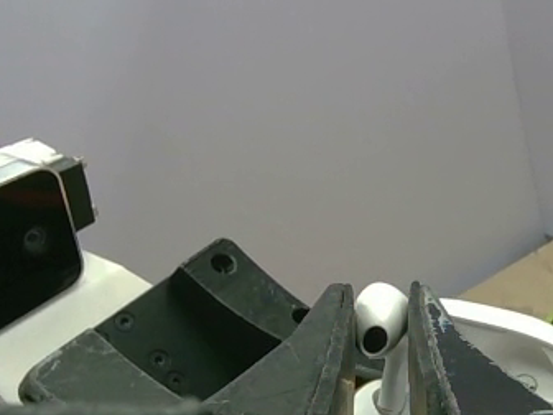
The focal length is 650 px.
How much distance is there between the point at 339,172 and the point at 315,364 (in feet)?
2.409

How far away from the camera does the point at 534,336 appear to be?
13.5 cm

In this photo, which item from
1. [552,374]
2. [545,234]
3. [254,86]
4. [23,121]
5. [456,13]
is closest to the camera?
[552,374]

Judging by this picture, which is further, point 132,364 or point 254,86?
point 254,86

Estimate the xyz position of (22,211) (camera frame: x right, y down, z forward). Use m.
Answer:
(-0.070, 0.001, 0.195)

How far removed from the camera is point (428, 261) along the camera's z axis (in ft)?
2.938

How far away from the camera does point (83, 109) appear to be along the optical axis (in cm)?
70.6

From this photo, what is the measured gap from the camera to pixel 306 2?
76.7 centimetres

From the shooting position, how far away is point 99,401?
0.164 m

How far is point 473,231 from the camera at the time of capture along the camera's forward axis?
3.004 ft

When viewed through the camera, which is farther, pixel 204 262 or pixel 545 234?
pixel 545 234

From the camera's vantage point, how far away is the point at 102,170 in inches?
28.50

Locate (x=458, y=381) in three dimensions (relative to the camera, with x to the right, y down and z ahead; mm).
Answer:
(25, 24, 85)

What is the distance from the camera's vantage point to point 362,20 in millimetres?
796

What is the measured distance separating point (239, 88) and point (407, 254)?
1.057 ft

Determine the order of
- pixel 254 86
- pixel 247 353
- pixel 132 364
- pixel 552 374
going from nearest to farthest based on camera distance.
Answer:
pixel 552 374, pixel 132 364, pixel 247 353, pixel 254 86

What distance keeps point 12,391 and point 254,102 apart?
606mm

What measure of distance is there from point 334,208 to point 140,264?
24.3 centimetres

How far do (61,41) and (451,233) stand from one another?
1.789ft

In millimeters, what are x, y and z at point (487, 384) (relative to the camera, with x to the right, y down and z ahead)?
(28, 24, 83)

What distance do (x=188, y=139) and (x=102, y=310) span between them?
55.0 centimetres

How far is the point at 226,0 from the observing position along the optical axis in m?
0.734

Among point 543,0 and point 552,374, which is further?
point 543,0
